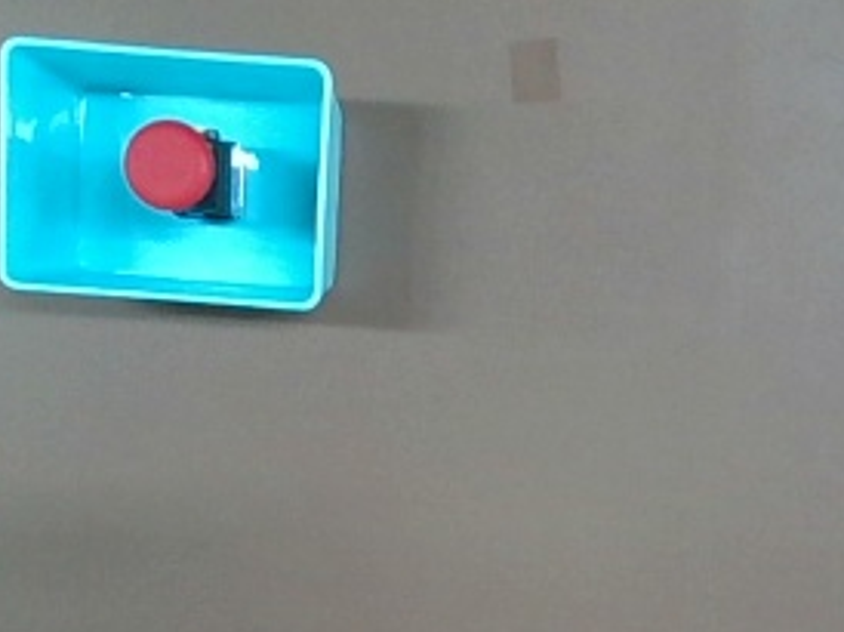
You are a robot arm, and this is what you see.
<question>Tell me the width of the red button in the real world. (in inches) Answer in JSON.</question>
<answer>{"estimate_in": 1.6}</answer>
